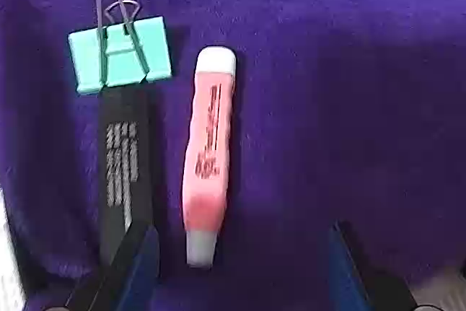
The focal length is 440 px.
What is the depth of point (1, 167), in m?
0.134
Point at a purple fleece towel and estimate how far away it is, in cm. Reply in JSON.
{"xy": [319, 52], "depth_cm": 19.6}
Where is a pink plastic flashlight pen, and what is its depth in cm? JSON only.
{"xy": [208, 141], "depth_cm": 16.2}
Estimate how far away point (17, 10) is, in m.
0.183
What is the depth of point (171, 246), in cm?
15.4
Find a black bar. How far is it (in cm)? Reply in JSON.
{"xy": [125, 159], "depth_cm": 15.9}
